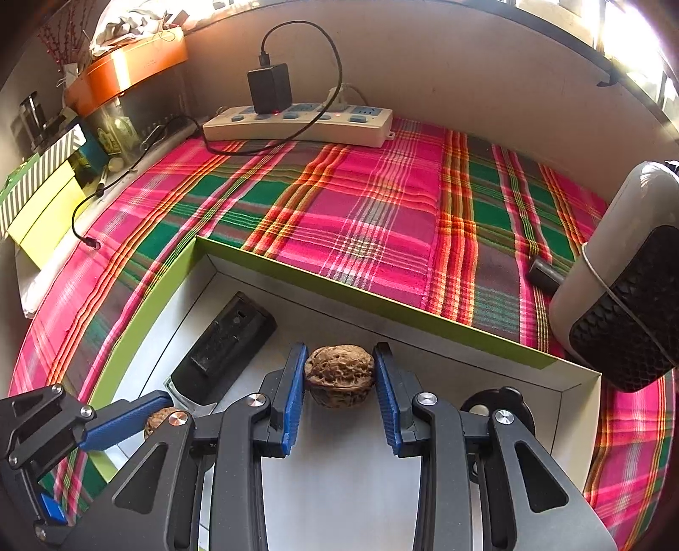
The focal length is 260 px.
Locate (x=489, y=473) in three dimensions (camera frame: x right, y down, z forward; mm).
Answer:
(45, 56, 52)

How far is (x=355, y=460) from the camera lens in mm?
100

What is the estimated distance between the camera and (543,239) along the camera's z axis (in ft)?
0.571

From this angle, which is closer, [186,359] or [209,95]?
[186,359]

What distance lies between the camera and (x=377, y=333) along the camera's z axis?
131mm

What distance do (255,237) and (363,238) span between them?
0.252 feet

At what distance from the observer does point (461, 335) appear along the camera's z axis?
0.102 meters

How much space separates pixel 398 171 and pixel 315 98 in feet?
0.723

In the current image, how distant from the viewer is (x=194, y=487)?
1.94 inches

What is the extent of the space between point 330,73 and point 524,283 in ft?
1.169

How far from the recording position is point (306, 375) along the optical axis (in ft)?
0.335

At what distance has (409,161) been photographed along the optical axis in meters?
0.234

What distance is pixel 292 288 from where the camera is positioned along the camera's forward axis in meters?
0.131

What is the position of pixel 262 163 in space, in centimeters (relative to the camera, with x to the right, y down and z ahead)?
(-7.8, -12.6, 24.4)

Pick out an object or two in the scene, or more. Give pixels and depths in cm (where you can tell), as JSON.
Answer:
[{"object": "black charger", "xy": [269, 88], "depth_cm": 24.2}, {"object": "green-rimmed box", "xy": [382, 309], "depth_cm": 11.2}, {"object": "black round disc", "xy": [479, 409]}, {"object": "beige power strip", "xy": [296, 123], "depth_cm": 25.1}, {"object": "grey heater-like appliance", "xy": [619, 288]}]

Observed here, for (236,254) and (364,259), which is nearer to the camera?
(236,254)

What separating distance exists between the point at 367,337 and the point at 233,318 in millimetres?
68
